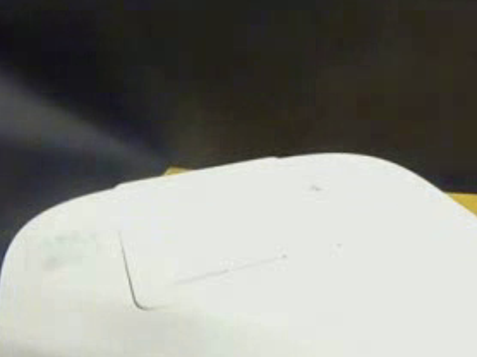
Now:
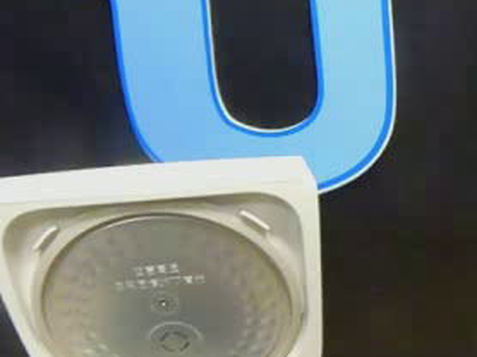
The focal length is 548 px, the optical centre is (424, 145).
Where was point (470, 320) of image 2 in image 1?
out of view
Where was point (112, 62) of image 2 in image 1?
out of view
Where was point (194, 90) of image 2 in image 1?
out of view
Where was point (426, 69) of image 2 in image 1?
out of view
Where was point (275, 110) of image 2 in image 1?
out of view
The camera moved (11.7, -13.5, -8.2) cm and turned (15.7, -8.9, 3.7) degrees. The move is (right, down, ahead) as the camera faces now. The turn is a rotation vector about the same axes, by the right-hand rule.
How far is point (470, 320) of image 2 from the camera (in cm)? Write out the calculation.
Same point in image 1: out of view, so can't triangulate
Depth by eye ≈ 60.3 cm
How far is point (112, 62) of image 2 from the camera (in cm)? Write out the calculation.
Same point in image 1: out of view, so can't triangulate
Depth by eye ≈ 50.3 cm
